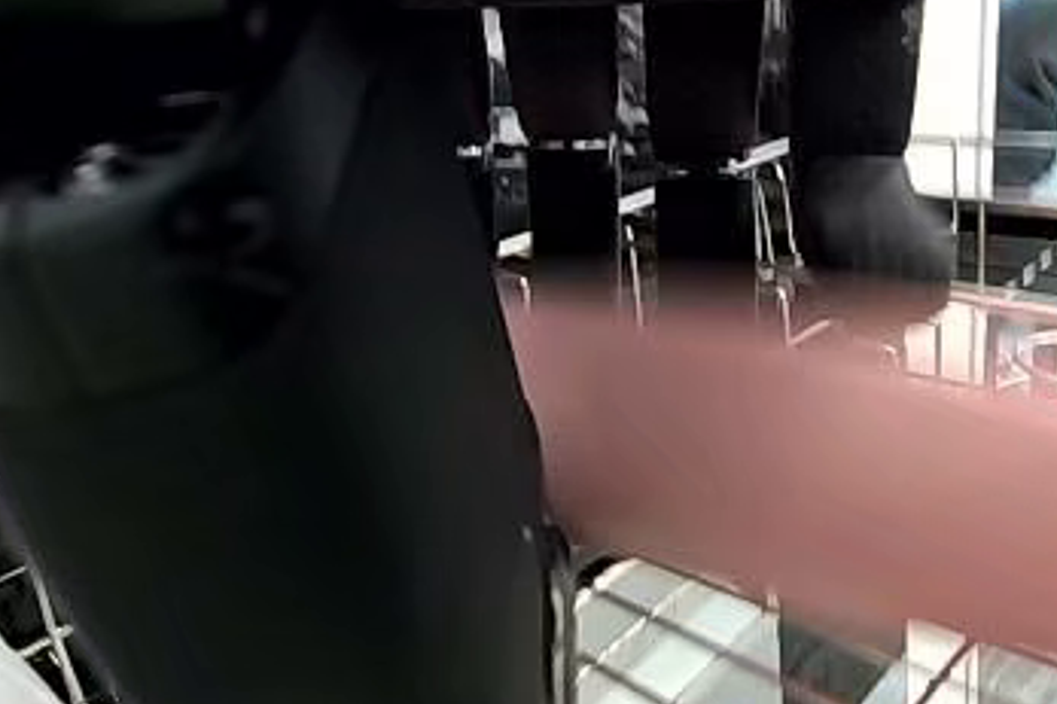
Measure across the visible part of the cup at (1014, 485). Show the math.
Physical span ≈ 2.9 cm
Edge pixels: (977, 641), (1035, 401)
Apparent span = √((1035 - 977)² + (641 - 401)²) = 247 px
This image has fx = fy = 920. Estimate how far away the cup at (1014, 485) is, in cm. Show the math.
Depth = focal length · physical span / apparent span = 920 · 2.9 / 247 = 10.8 cm
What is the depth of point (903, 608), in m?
0.103
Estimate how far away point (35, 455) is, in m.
0.047
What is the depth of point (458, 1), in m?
0.083
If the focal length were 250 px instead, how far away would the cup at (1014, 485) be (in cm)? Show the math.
Depth = focal length · physical span / apparent span = 250 · 2.9 / 247 = 2.9 cm
